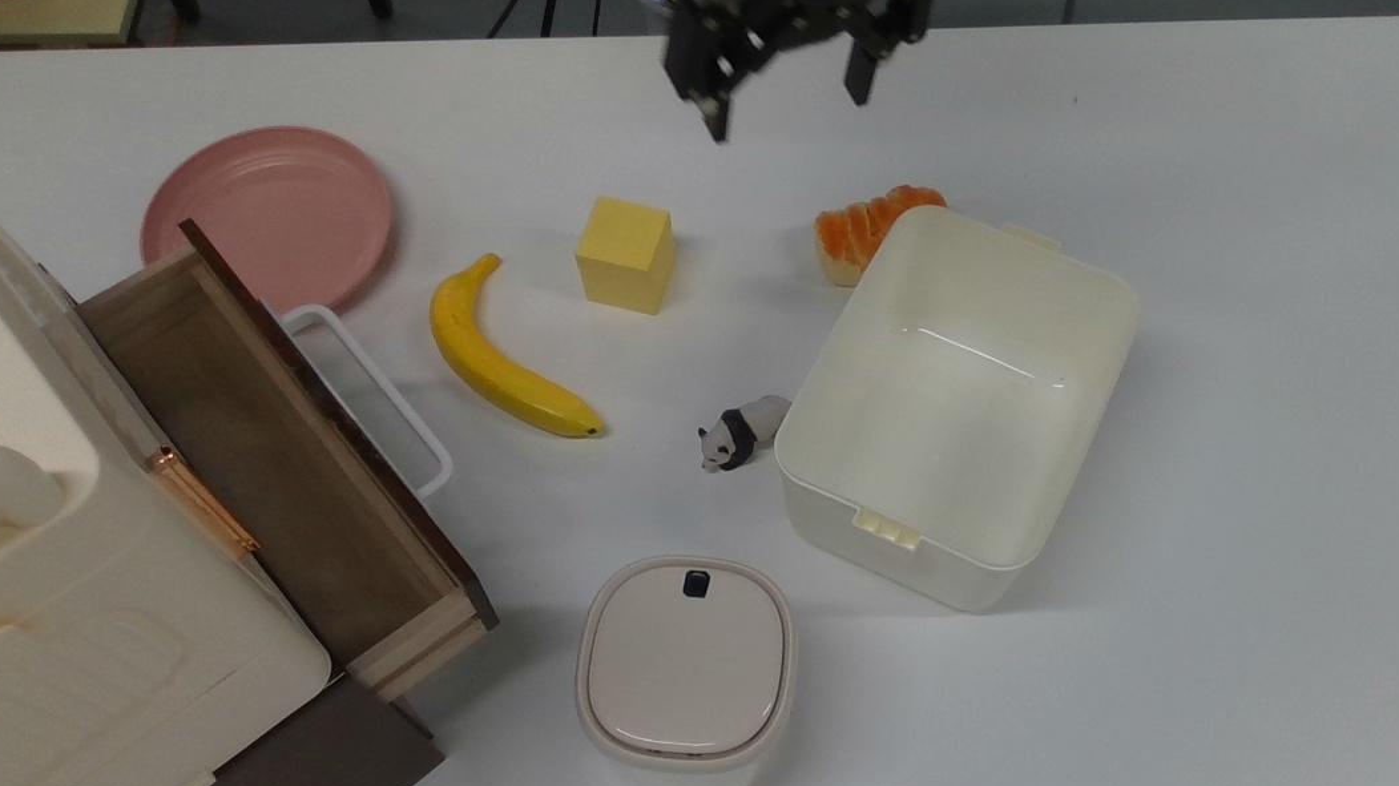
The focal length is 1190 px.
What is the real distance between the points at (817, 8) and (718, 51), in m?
0.060
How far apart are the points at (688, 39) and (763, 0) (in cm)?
4.3
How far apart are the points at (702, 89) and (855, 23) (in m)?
0.090
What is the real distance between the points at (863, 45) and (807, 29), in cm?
3.8
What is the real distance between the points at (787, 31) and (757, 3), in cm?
2.3
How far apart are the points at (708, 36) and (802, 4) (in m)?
0.053
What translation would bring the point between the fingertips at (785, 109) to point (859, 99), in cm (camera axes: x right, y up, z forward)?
4.4, 0.8, 0.5
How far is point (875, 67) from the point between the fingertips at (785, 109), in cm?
5.9
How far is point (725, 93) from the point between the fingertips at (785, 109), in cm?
6.4
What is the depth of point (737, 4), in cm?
60.6
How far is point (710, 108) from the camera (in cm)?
66.5
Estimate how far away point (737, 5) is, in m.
0.606
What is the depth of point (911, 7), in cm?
65.3
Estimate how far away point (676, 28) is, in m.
0.618
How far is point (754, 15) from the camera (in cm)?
60.8
